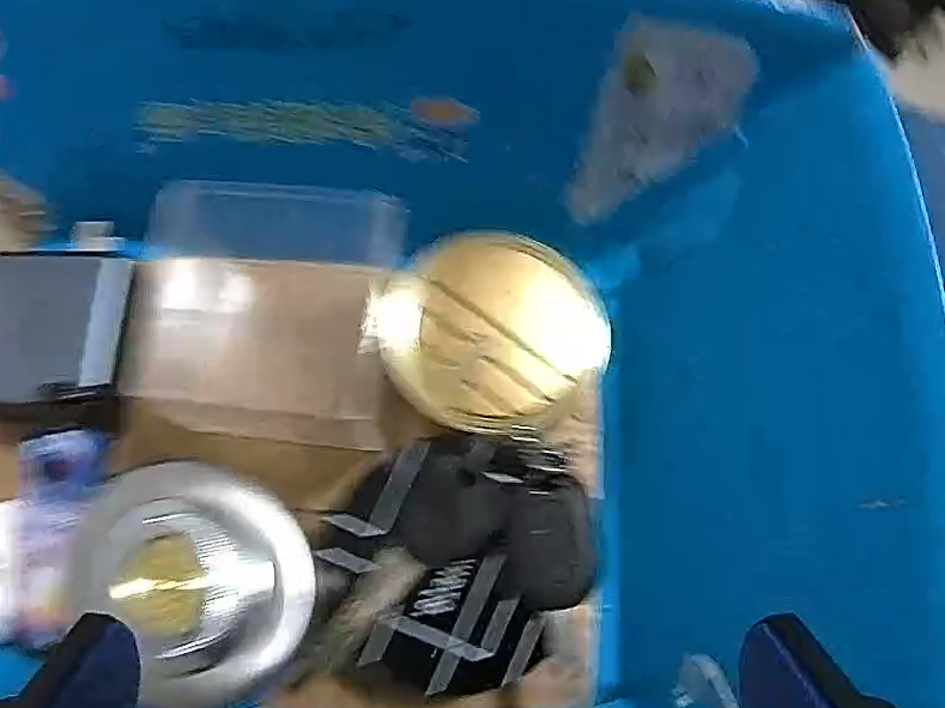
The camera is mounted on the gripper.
Question: Would you mind estimating how wide the gold round tin @ (491, 333) is? Tell me briefly.
Answer: 7cm wide.

Question: depth from camera for the blue cardboard box
Tell me briefly.
Answer: Approximately 18cm.

Question: Which one's further back, the silver round tin @ (198, 585) or the gold round tin @ (491, 333)? Tell me briefly.
Answer: The gold round tin is more distant.

Question: What's the range from the camera to the grey charger block? Tell me briefly.
Answer: I'd estimate 21cm.

